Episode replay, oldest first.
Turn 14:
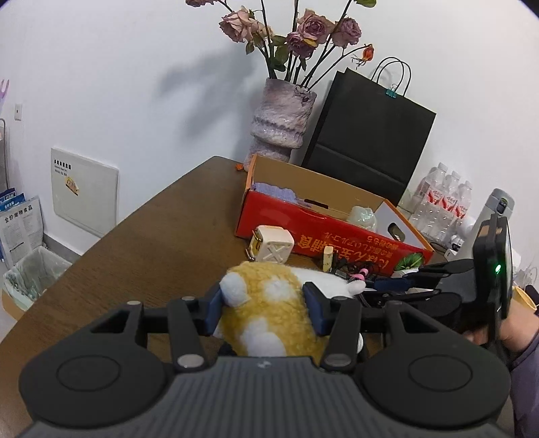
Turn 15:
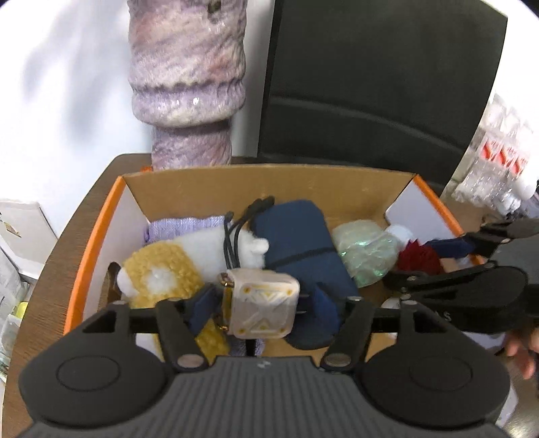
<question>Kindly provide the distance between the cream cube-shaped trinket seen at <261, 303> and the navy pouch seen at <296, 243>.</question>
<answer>approximately 8.0 centimetres</answer>
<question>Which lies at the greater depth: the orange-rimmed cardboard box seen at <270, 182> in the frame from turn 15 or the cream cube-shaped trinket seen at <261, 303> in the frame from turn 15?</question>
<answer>the orange-rimmed cardboard box</answer>
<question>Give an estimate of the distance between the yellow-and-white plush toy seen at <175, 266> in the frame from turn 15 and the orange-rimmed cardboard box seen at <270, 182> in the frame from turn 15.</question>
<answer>approximately 12.1 centimetres</answer>
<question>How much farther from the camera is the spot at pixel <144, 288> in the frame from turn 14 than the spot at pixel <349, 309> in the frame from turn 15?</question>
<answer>11.7 centimetres</answer>
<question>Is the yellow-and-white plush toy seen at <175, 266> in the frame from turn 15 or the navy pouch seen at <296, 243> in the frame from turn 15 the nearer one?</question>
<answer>the yellow-and-white plush toy</answer>
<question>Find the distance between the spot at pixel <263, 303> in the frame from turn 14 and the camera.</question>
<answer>approximately 12.0 centimetres</answer>
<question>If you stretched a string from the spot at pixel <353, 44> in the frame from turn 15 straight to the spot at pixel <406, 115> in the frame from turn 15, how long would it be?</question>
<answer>approximately 9.5 centimetres</answer>
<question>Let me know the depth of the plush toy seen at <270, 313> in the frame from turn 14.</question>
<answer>approximately 11.6 centimetres</answer>
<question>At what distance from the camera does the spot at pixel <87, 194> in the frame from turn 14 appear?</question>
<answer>approximately 80.0 centimetres</answer>
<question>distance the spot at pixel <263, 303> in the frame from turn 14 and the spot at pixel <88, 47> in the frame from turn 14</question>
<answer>approximately 101.7 centimetres</answer>
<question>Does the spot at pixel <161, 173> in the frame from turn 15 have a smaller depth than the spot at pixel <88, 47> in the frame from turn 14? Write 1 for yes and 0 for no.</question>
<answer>1</answer>
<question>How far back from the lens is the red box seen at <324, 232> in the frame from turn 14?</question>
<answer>approximately 32.7 centimetres</answer>
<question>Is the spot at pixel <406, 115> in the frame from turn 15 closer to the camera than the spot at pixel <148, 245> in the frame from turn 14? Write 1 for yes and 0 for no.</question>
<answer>1</answer>
